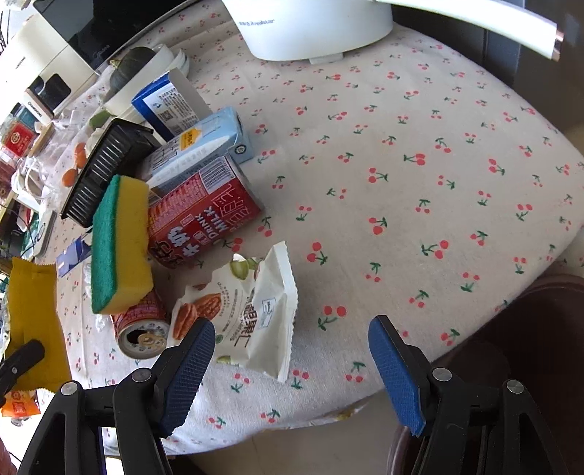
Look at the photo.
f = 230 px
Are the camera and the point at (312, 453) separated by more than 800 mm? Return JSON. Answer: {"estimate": false}
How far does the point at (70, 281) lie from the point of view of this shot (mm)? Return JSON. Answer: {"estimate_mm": 281}
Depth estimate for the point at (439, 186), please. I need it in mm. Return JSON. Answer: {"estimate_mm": 161}
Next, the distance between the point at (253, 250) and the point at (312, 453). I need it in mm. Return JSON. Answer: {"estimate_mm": 415}
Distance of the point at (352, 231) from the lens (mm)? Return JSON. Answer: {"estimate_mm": 168}
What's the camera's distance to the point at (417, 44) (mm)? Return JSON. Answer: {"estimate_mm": 241}
